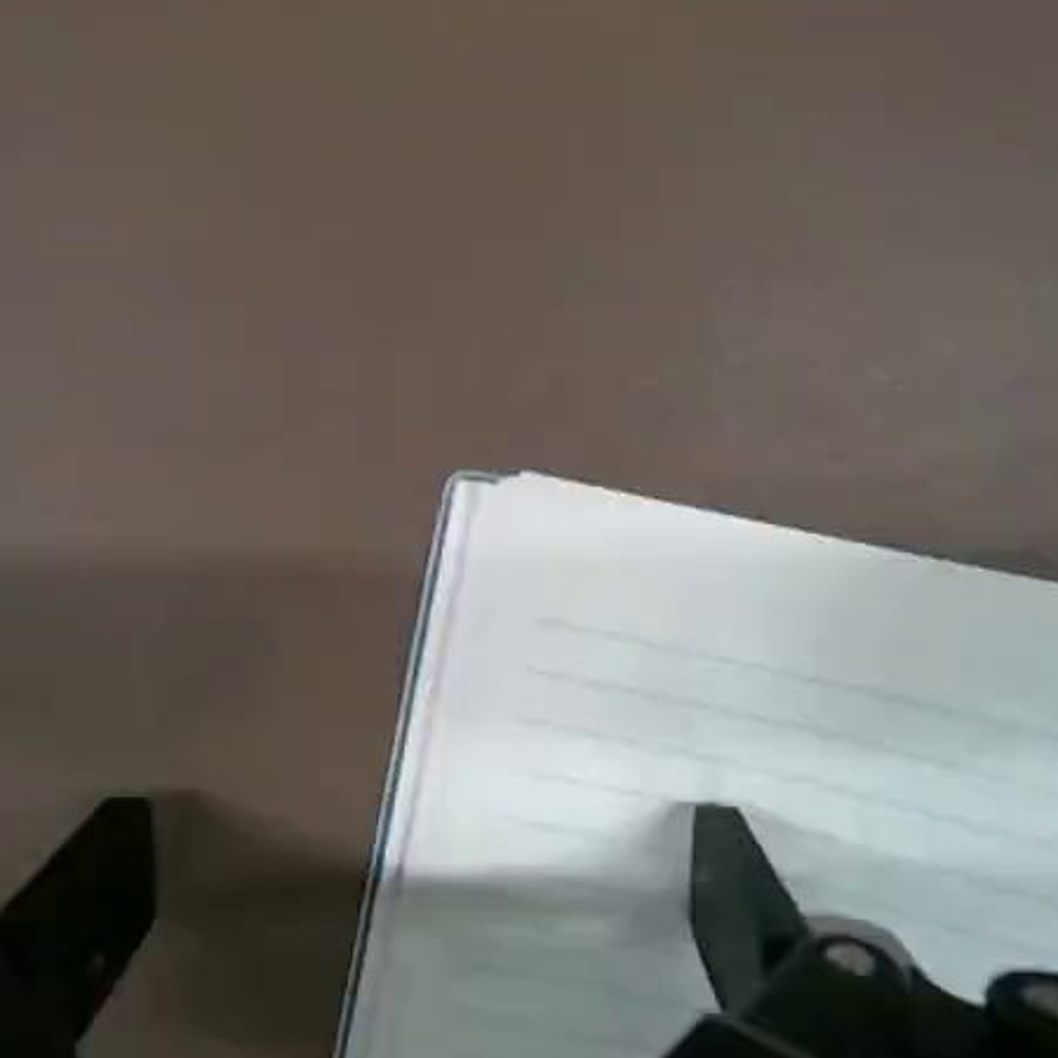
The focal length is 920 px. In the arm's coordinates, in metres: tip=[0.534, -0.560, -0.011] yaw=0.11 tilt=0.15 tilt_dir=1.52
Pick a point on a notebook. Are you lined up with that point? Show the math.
Notebook: pixel (777, 741)
Where the gripper would land: (426, 814)
Error right in the picture ≈ 0.055 m
Error up in the picture ≈ 0.016 m
Picture right, in the arm's axes = (cos(yaw), sin(yaw)) = (cos(0.11), sin(0.11)) = (0.994, 0.110)
Picture up, in the arm's axes = (-sin(yaw), cos(yaw)) = (-0.110, 0.994)
Move = error right × picture right + error up × picture up = 0.055 × (0.994, 0.110) + 0.016 × (-0.110, 0.994) = (0.053, 0.022) m
New position = tip + move = (0.534, -0.560) + (0.053, 0.022) = (0.587, -0.538) m
Distance to move = √(0.053² + 0.022²) = 0.057 m
Lined up (within 0.02 m)? 0.057 ≥ 0.02, so no
